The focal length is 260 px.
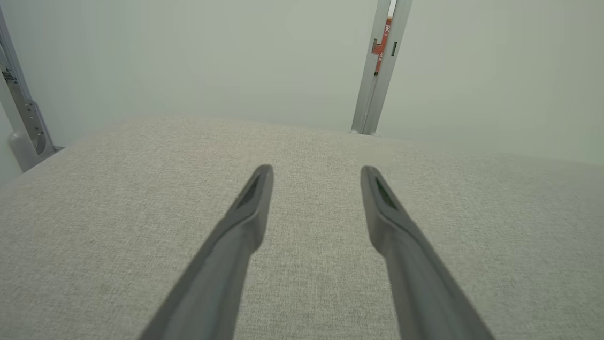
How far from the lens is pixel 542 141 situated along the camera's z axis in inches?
31.06

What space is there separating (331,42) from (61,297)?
68.4cm

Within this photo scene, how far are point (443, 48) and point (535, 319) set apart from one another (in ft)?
2.149

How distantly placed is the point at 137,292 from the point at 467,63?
828 mm

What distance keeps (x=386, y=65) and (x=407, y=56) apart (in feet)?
0.184

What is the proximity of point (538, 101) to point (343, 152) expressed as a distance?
0.731 m

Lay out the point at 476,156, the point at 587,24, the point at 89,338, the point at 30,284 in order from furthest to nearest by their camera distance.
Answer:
the point at 587,24
the point at 476,156
the point at 30,284
the point at 89,338

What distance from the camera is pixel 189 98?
2.467 ft

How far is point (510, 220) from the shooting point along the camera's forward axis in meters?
0.291

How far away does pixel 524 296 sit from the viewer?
21.5 centimetres

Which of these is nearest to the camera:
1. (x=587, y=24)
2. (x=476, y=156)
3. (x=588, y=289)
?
(x=588, y=289)

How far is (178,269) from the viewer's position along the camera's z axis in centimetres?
21.2

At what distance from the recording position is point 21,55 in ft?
2.263

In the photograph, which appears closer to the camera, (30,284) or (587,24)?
(30,284)

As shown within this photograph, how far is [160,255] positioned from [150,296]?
3.6 cm

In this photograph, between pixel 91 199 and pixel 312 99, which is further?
pixel 312 99

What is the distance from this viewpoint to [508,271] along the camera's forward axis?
0.234 m

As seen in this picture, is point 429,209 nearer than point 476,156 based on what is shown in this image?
Yes

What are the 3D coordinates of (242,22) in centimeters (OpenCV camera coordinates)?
(-15.0, -37.3, 64.0)

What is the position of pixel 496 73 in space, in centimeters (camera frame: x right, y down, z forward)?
(53.4, -26.4, 68.1)

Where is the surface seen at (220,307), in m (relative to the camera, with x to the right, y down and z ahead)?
(-0.019, 0.033, 0.063)

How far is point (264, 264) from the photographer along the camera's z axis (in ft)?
0.726

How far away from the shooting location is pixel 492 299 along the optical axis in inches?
8.33
